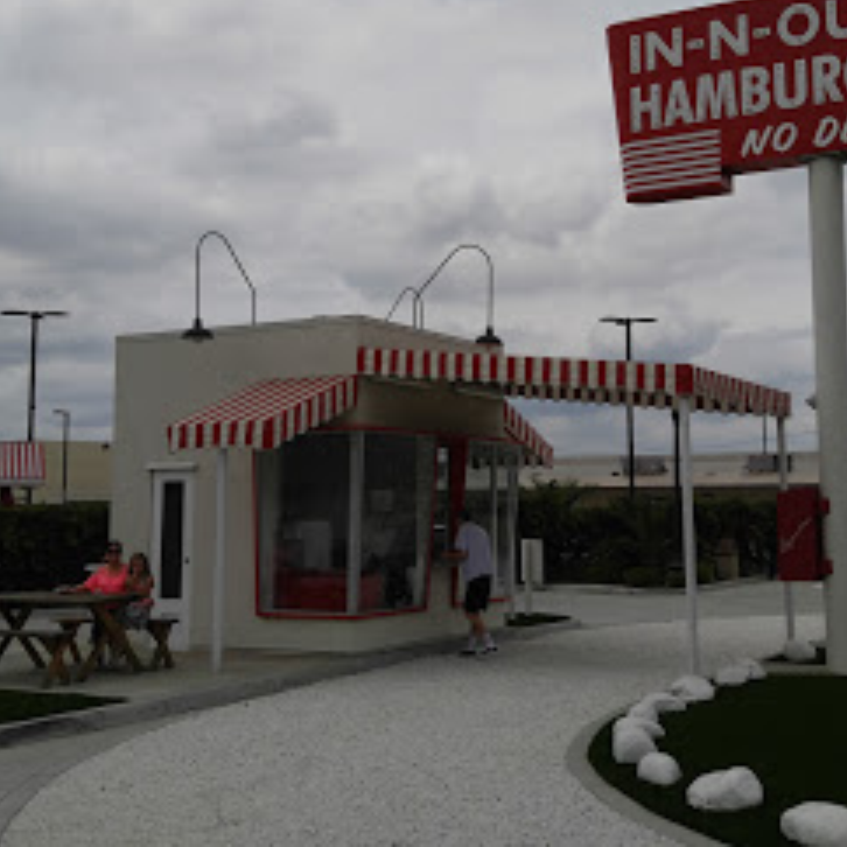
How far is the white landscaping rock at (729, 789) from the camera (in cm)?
664.5
